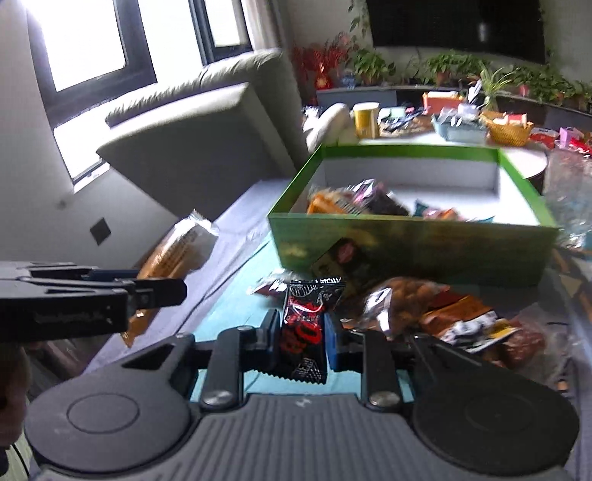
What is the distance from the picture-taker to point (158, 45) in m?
1.249

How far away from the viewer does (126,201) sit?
112.3 cm

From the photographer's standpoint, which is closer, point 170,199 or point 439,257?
point 439,257

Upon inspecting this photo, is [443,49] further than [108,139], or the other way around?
[443,49]

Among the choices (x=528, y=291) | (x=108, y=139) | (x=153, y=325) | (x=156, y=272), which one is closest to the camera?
(x=156, y=272)

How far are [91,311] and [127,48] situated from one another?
157.3 centimetres

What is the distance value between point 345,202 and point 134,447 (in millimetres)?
268

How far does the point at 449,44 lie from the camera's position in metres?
1.695

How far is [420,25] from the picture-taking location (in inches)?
66.32

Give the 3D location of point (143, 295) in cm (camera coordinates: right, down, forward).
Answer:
(-8.3, 2.9, 13.6)

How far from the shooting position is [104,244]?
3.355 feet

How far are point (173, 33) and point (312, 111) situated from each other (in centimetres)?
105.7

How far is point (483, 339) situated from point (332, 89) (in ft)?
7.981

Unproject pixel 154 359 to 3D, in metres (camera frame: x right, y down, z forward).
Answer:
(-0.043, 0.036, 0.073)

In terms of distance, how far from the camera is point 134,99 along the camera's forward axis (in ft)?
2.063

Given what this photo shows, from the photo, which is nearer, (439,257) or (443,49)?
(439,257)

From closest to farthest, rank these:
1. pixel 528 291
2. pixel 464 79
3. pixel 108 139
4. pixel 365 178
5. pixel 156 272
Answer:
pixel 156 272, pixel 528 291, pixel 365 178, pixel 108 139, pixel 464 79

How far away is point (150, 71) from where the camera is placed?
1.173 m

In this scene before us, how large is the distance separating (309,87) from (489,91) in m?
1.750

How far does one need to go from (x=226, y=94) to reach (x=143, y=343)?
47.7 centimetres

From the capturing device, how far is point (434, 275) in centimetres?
24.3

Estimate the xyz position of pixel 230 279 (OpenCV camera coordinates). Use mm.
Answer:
(-72, 43, 309)

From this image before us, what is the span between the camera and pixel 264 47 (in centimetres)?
190.8
